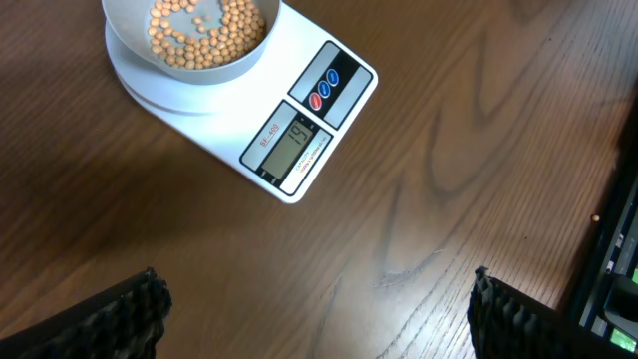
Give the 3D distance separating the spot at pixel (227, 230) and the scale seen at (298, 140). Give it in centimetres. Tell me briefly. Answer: I'd say 9.9 cm.
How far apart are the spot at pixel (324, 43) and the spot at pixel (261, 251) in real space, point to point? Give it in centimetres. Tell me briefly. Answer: That's roughly 19.6 cm.
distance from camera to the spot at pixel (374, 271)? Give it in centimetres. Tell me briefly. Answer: It's 29.0 cm away.
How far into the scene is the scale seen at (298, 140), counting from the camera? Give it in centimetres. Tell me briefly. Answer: Close to 28.2 cm.
